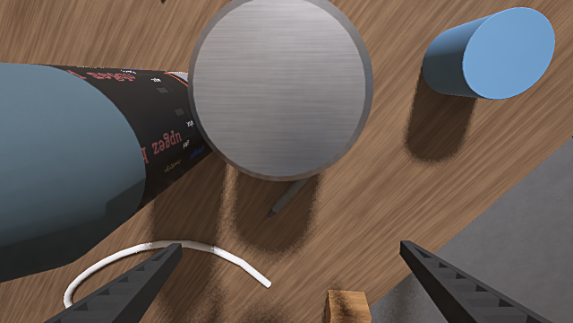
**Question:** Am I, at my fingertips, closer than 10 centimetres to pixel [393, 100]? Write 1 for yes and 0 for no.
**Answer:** 0

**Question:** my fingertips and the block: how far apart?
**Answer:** 16.5 centimetres

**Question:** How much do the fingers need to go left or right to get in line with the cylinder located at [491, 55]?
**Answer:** right 11.2 centimetres

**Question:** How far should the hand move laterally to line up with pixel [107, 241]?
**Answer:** left 18.9 centimetres

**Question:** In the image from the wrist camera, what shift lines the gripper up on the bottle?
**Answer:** left 5.8 centimetres, up 5.4 centimetres

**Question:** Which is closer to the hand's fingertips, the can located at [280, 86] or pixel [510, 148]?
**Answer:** the can located at [280, 86]

